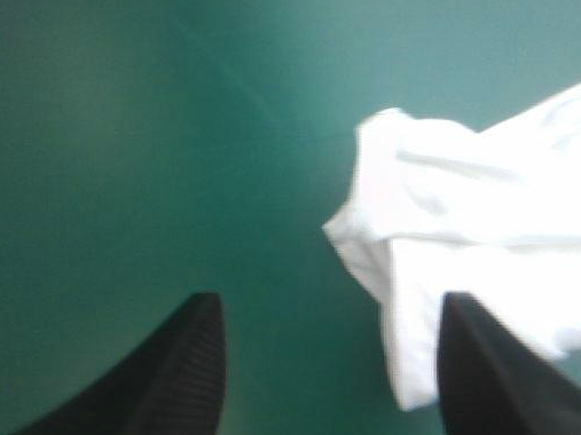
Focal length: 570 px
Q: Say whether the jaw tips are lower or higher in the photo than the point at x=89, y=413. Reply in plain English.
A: In the photo, the jaw tips appear higher than the point at x=89, y=413.
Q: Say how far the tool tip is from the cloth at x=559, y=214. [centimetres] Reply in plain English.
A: The gap is 16.7 centimeters.
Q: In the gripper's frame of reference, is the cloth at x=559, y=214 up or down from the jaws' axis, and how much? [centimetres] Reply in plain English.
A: The gripper should go 3.0 centimeters down.
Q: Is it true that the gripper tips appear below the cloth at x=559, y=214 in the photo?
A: Yes.
